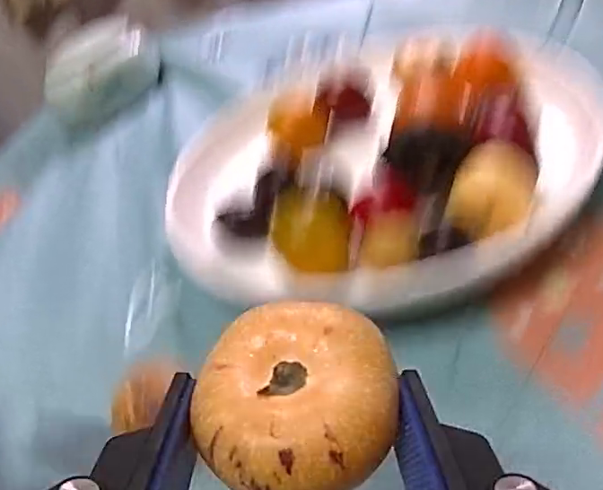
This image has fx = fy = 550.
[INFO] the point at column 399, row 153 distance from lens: 10.3 inches
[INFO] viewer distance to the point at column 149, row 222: 14.7 inches
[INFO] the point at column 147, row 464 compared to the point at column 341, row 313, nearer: the point at column 147, row 464
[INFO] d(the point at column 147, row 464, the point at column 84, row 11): 55.9 inches
